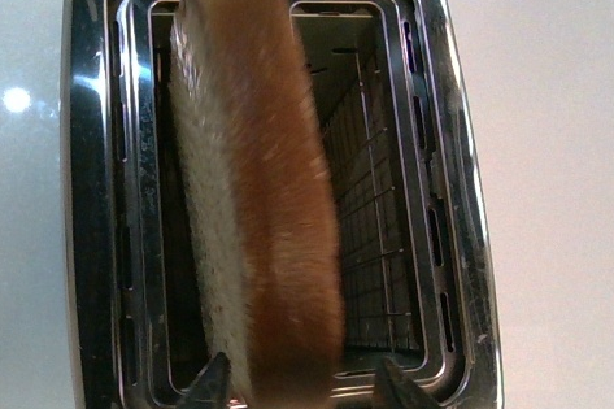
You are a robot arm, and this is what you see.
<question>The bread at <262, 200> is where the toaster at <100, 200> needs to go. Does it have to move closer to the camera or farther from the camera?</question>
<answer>Closer.</answer>
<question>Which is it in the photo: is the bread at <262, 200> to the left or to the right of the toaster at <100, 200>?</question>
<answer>Right.</answer>
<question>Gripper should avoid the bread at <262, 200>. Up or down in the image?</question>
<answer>Down.</answer>
